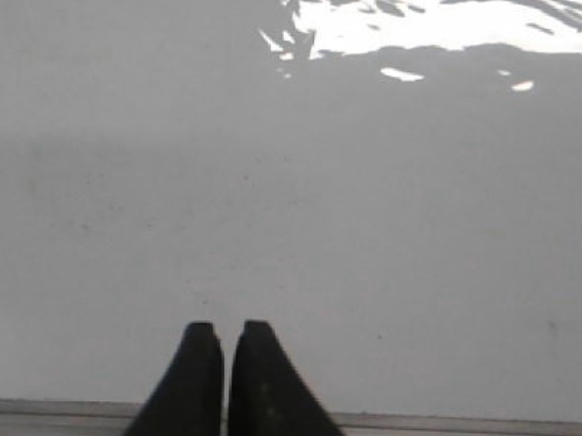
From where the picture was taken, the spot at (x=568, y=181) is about 16.6 cm away.
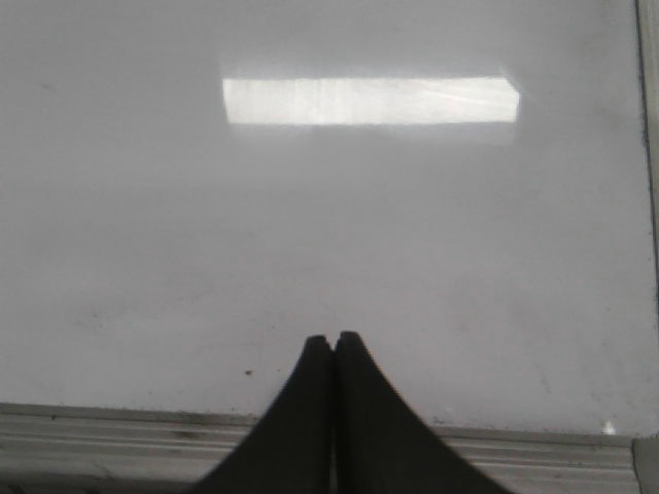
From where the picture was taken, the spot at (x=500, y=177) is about 17.0 cm away.
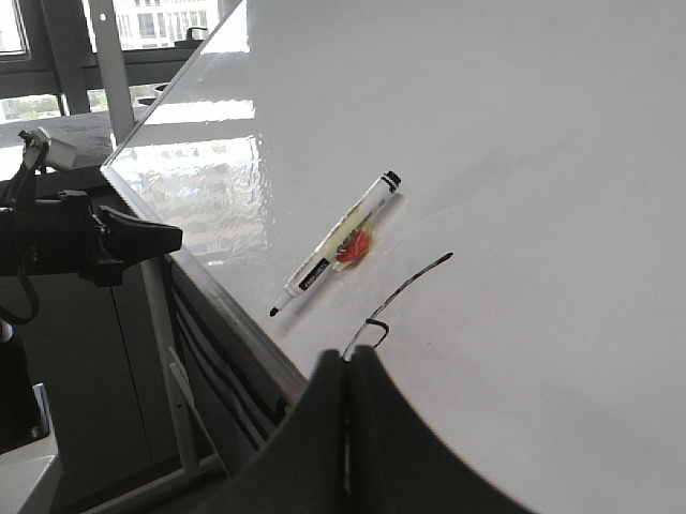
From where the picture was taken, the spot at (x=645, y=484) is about 21.6 cm away.
